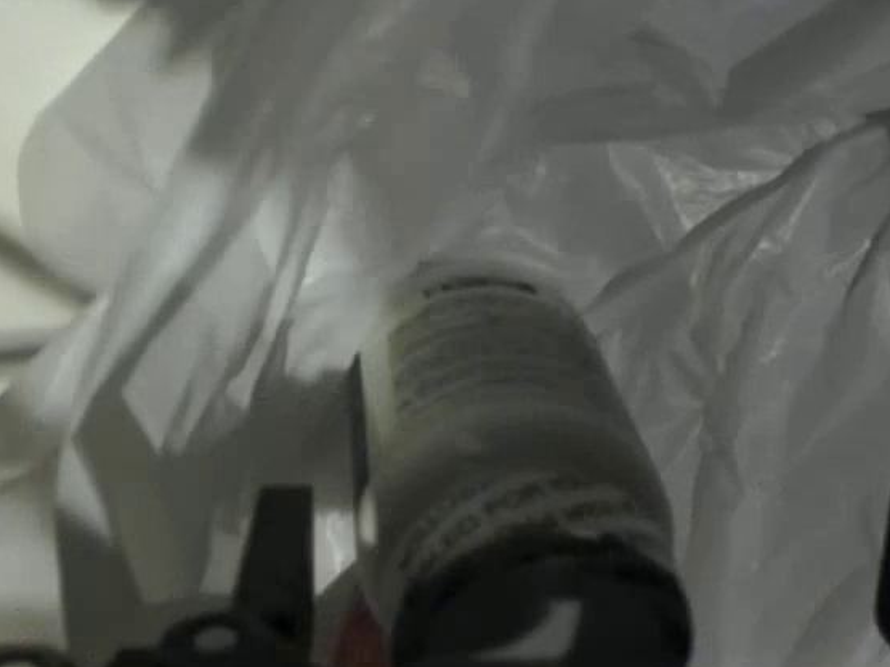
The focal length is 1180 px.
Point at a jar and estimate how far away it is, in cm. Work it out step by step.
Position in the image: (517, 446)
Edge pixels: (368, 549), (662, 490)
Apparent span = √((662 − 368)² + (549 − 490)²) = 300 px
Actual span ≈ 4.0 cm
Depth = focal length × actual span ÷ apparent span = 1180 × 4.0 ÷ 300 = 15.7 cm
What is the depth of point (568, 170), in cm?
19.3
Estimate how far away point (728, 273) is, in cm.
21.1
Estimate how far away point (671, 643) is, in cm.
14.9
